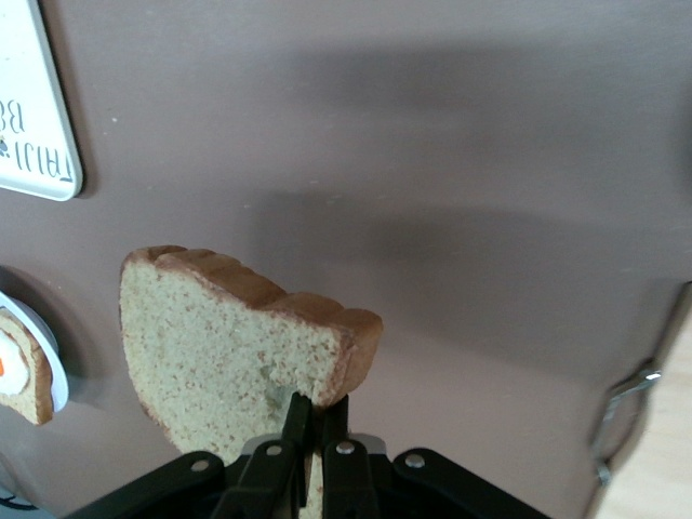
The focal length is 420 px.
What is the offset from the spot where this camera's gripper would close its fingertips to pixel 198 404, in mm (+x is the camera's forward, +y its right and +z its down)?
(24, -57, 5)

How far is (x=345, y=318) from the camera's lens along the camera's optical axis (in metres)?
0.148

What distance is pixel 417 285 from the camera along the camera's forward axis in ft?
1.008

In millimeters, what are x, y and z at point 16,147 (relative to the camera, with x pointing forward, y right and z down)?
(395, -316, -108)

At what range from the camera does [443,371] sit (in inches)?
13.11

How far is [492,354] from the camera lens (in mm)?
310

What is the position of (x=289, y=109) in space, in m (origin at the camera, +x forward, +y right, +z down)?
(0.283, -0.040, -0.103)

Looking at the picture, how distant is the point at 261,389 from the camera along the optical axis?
0.531 ft

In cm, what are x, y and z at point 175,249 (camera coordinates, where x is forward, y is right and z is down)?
(19.5, -8.1, -0.6)

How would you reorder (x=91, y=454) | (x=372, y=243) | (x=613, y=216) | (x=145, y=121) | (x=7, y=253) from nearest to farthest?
(x=613, y=216)
(x=372, y=243)
(x=145, y=121)
(x=7, y=253)
(x=91, y=454)

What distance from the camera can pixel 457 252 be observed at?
28.5 cm

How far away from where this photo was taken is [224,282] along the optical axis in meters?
0.166

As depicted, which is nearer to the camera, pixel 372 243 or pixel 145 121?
pixel 372 243

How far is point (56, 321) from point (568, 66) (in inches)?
23.20

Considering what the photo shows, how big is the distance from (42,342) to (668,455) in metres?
0.611

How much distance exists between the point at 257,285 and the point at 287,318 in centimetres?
2.8

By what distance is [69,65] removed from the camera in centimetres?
33.3

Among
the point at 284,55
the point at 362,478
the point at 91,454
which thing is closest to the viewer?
the point at 362,478

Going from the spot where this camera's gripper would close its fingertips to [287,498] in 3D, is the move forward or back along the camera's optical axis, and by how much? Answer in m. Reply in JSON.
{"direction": "back", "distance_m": 0.060}

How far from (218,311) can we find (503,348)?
0.220 meters

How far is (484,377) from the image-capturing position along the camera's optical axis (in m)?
0.322

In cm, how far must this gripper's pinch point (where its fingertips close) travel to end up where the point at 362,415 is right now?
24.2

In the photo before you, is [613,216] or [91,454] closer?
[613,216]

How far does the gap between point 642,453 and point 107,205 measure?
18.91 inches

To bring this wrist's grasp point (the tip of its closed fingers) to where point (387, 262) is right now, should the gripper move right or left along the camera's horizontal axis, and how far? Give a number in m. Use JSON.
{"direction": "right", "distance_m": 0.039}

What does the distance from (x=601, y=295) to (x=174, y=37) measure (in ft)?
1.096
